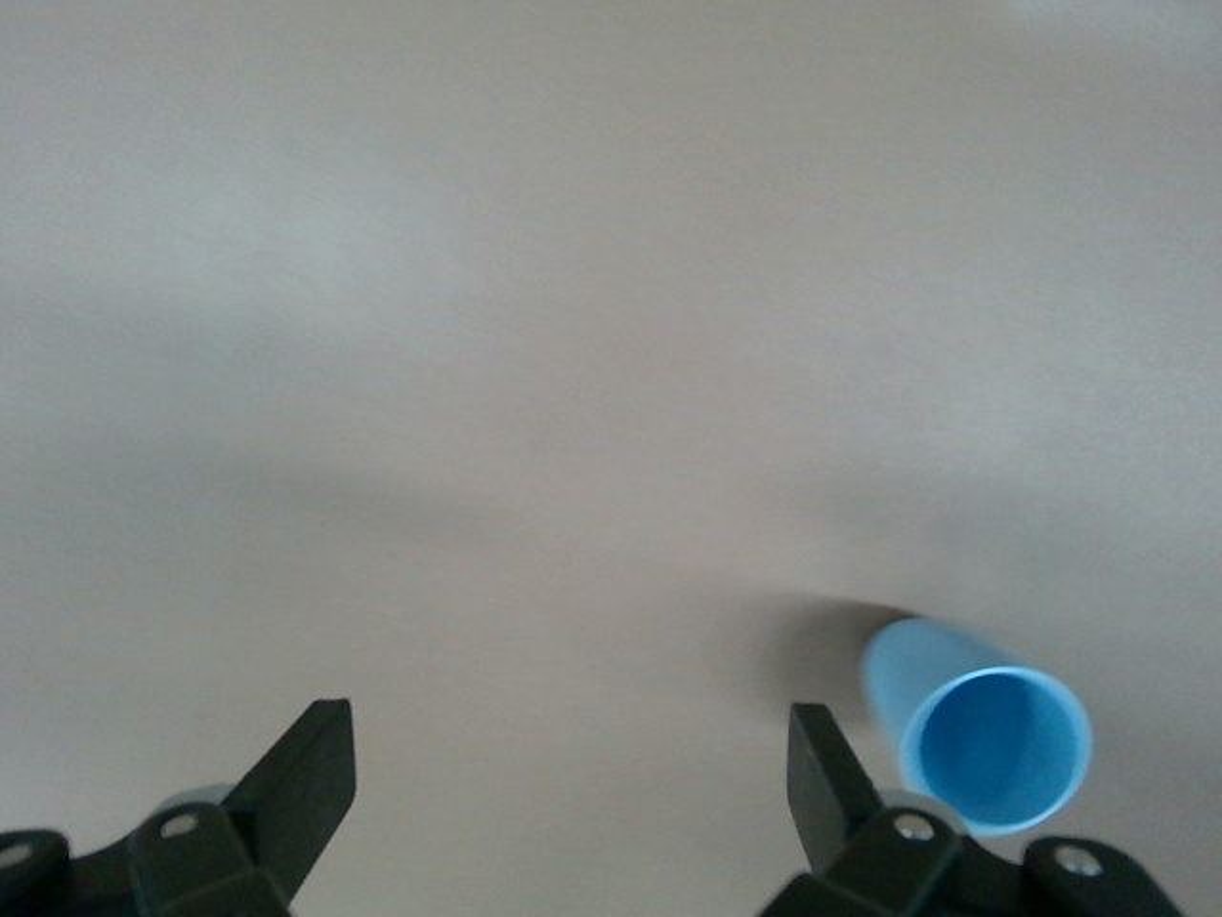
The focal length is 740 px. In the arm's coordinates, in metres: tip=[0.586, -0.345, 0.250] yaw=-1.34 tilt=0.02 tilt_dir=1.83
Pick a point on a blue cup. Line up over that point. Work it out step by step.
Blue cup: pixel (990, 736)
Spot straight below the gripper: (609, 541)
Offset right in the image ≈ 0.185 m
Offset up in the image ≈ -0.089 m
Image right, in the arm's axes = (cos(yaw), sin(yaw)) = (cos(-1.34), sin(-1.34)) = (0.229, -0.973)
Image up, in the arm's axes = (-sin(yaw), cos(yaw)) = (0.973, 0.229)
Move = offset right * image right + offset up * image up = 0.185 * (0.229, -0.973) + (-0.089) * (0.973, 0.229) = (-0.044, -0.200) m
New position = tip + move = (0.586, -0.345) + (-0.044, -0.200) = (0.542, -0.545) m
Length of the move = sqrt((-0.044)^2 + (-0.200)^2) = 0.205 m
Lined up to begin with (within 0.02 m)? 0.205 >= 0.02, so no
